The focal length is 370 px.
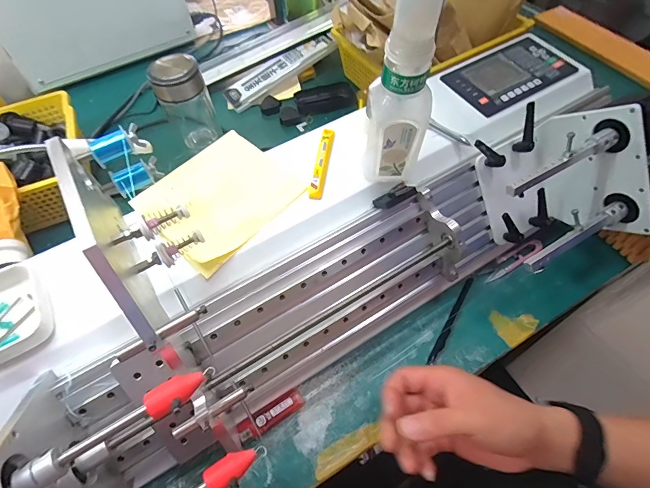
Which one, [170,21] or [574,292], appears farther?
[170,21]

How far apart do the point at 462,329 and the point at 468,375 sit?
13.0 centimetres

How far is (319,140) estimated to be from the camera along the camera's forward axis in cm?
44.6

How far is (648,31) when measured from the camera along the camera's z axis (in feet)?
5.999

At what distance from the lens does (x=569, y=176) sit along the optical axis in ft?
1.455

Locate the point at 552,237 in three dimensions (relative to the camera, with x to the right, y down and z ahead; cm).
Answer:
(30.6, -0.9, 50.2)

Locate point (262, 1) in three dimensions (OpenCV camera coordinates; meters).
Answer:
(-0.158, -0.610, 0.940)

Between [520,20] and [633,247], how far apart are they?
44.1 cm

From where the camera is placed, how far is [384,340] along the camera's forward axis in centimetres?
46.0

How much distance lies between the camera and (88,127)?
71.5cm

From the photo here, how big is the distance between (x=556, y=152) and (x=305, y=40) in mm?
520

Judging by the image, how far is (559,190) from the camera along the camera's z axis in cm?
46.3

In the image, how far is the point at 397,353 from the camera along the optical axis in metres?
0.452

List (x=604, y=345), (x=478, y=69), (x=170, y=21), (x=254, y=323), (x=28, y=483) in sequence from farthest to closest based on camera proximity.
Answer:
(x=604, y=345) > (x=170, y=21) > (x=478, y=69) > (x=254, y=323) > (x=28, y=483)

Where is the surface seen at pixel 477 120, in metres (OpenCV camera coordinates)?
(0.195, -0.158, 0.478)

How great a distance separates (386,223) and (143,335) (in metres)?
0.265

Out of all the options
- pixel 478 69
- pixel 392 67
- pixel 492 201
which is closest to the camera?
pixel 392 67

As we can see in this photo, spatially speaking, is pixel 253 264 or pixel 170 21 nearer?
pixel 253 264

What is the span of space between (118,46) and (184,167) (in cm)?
53.0

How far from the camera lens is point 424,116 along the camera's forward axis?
1.184 ft

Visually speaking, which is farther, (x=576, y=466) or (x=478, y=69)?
(x=478, y=69)

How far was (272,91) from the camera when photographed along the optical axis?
2.362 feet

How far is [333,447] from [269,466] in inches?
2.79
